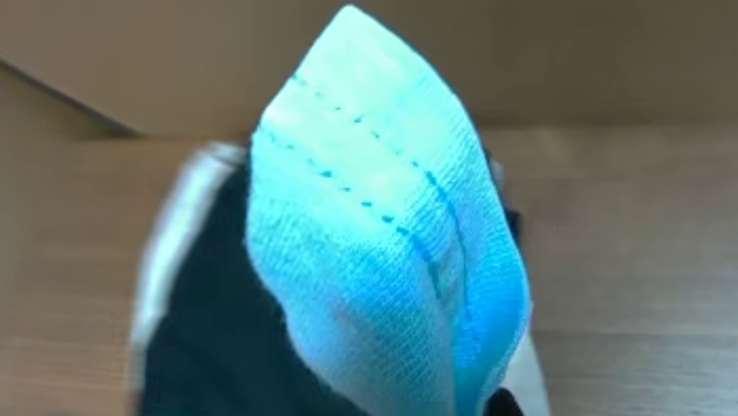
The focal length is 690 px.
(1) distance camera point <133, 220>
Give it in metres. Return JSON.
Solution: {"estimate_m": 0.662}
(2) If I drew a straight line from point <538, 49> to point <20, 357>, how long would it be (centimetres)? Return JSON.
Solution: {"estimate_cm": 52.2}
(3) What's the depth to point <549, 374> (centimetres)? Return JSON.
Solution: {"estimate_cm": 47.3}
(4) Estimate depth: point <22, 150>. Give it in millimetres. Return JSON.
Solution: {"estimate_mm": 678}
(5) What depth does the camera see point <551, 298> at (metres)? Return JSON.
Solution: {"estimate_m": 0.492}
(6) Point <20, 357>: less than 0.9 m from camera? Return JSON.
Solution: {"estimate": true}
